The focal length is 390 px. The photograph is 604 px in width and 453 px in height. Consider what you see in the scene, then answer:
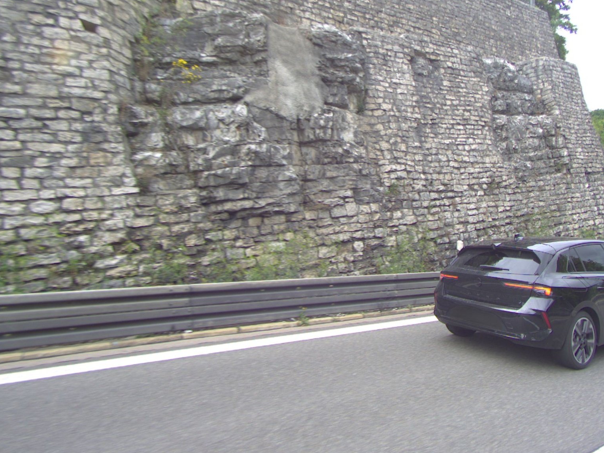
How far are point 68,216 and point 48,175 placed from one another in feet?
2.16

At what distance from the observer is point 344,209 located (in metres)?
8.63

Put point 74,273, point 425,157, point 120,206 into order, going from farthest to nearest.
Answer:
point 425,157 > point 120,206 > point 74,273

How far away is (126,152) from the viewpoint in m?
6.75

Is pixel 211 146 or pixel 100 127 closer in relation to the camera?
pixel 100 127

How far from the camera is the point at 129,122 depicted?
684 centimetres

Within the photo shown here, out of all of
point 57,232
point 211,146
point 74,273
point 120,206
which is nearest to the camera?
point 57,232

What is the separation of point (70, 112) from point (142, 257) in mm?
2583

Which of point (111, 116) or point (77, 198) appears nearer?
point (77, 198)

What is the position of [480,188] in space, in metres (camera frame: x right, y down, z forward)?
(5.34, -1.08, 11.43)

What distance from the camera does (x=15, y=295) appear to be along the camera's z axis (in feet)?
15.6

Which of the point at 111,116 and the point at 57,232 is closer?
the point at 57,232

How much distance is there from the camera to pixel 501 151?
1248 centimetres

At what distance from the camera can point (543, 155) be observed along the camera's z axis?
1399cm

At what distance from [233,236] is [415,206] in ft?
16.2

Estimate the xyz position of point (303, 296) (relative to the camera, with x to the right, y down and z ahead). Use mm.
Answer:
(35, 1152, 6640)

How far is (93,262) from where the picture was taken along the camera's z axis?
20.0 ft

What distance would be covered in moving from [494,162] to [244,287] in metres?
9.47

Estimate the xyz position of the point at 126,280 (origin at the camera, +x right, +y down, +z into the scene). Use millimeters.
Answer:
(-2627, 774, 5929)

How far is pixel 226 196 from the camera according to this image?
7.18 m

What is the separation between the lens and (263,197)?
7.54 meters

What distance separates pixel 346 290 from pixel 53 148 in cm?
525

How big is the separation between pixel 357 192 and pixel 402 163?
175cm
